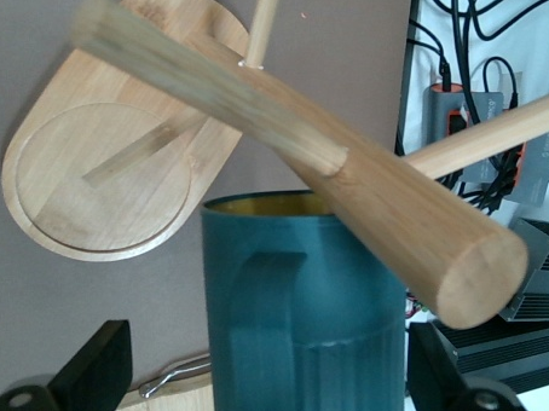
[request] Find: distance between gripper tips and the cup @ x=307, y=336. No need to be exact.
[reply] About 0.03m straight-line.
